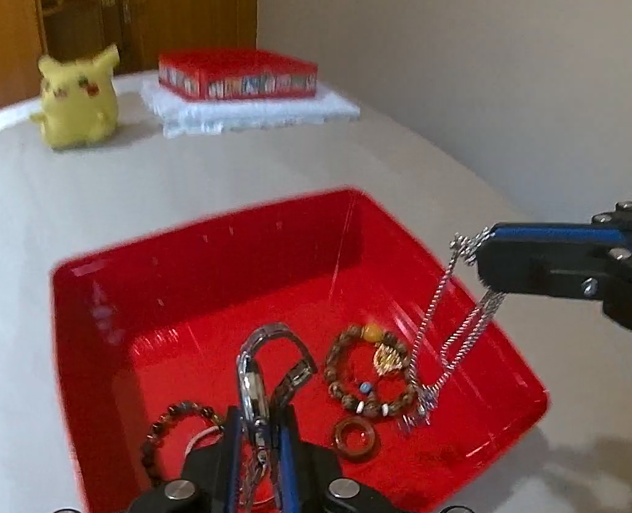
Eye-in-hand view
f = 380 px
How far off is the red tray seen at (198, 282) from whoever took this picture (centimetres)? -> 28.1cm.
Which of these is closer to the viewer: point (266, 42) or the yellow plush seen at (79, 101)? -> The yellow plush seen at (79, 101).
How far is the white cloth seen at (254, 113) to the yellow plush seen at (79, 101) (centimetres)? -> 27.3cm.
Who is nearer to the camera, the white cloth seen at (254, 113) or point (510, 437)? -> Point (510, 437).
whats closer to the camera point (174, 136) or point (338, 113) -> Point (174, 136).
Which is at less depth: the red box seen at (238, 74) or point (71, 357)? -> Point (71, 357).
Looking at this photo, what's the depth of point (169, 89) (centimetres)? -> 64.6cm.
